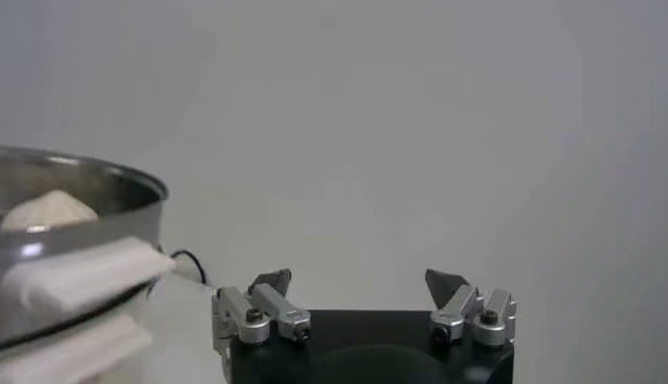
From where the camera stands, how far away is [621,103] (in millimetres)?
397

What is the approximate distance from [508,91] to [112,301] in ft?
1.536

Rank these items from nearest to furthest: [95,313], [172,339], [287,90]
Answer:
1. [95,313]
2. [172,339]
3. [287,90]

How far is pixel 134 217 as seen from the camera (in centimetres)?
26.9

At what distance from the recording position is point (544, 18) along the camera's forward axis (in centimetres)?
42.0

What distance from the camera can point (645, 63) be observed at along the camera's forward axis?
1.270 ft

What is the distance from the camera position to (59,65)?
2.281ft

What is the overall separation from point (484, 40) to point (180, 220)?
55.8 centimetres

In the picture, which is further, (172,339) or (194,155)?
(194,155)

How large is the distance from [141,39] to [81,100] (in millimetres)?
178

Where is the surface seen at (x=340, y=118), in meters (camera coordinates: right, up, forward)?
(0.010, 0.109, 0.528)

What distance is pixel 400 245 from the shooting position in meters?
0.504

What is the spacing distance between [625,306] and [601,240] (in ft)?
0.284

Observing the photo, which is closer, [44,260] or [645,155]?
[44,260]

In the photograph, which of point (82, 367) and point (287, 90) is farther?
point (287, 90)

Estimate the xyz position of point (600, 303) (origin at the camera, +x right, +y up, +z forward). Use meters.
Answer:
(0.332, -0.139, 0.429)

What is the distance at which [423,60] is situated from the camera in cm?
47.4

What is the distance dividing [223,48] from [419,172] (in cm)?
37.8

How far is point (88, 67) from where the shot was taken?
2.214 feet

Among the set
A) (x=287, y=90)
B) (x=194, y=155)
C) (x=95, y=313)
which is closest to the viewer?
(x=95, y=313)

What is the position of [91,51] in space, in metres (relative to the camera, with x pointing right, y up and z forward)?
(-0.453, 0.263, 0.669)

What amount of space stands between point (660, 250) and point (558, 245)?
106 mm

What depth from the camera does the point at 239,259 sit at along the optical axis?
1.960 ft
